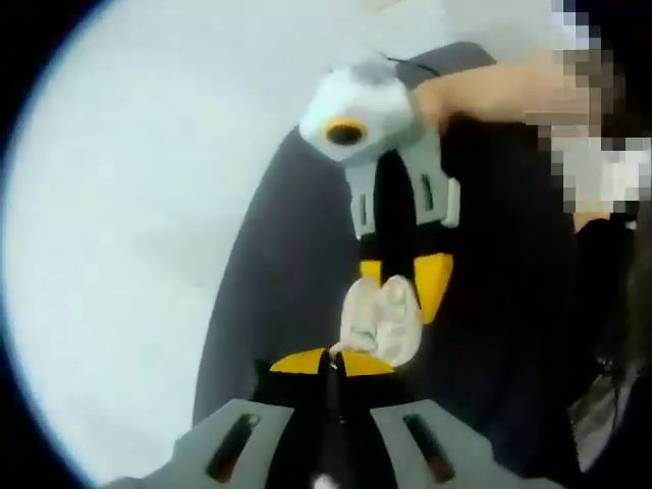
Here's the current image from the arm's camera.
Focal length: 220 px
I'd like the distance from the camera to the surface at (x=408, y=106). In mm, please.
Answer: 115 millimetres.
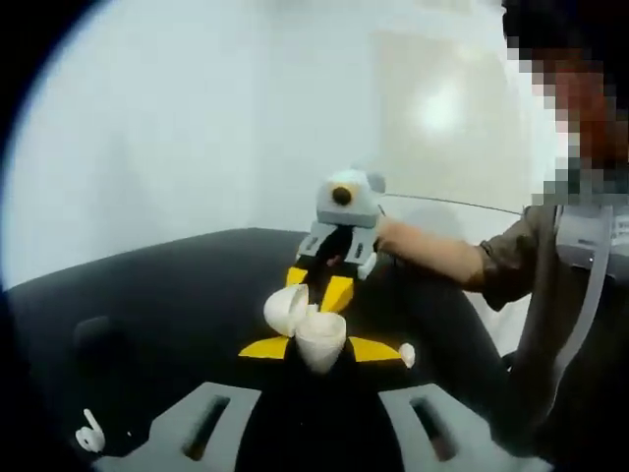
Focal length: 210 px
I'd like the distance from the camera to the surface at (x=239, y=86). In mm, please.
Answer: 615 millimetres.
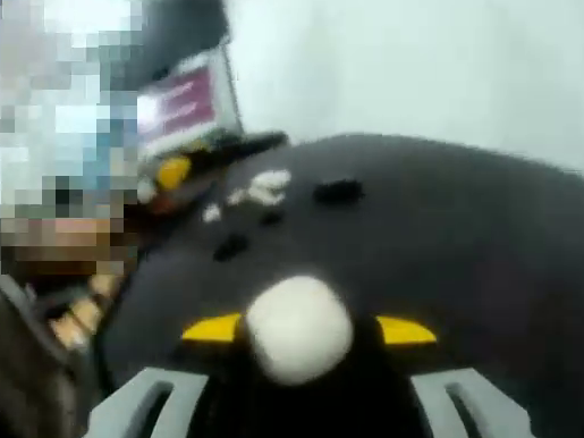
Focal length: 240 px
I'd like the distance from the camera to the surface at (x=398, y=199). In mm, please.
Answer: 254 millimetres.
